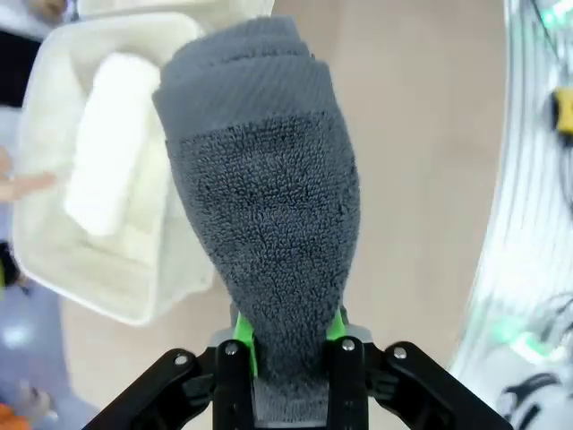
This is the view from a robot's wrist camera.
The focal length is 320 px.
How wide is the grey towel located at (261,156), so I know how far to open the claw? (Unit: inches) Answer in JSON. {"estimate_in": 2.3}
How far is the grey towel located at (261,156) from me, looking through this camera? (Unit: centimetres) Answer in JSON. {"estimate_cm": 10.0}
